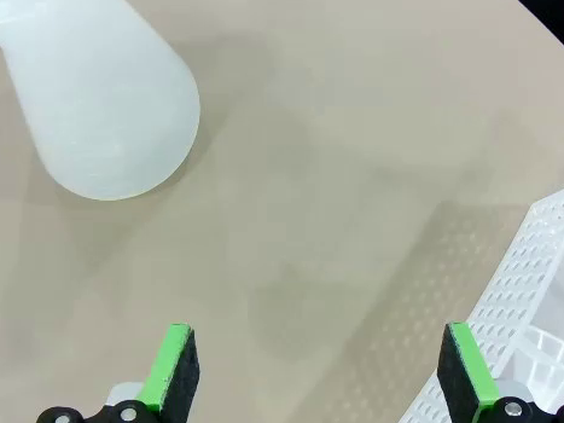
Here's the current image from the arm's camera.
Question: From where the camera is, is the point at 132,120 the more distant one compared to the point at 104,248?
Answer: no

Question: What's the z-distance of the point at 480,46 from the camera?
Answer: 30.5 cm

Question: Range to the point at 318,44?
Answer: 28.7 cm

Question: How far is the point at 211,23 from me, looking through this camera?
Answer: 27.9 cm

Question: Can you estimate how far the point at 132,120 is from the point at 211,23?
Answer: 12.2 cm

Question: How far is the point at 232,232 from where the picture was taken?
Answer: 26.4 cm

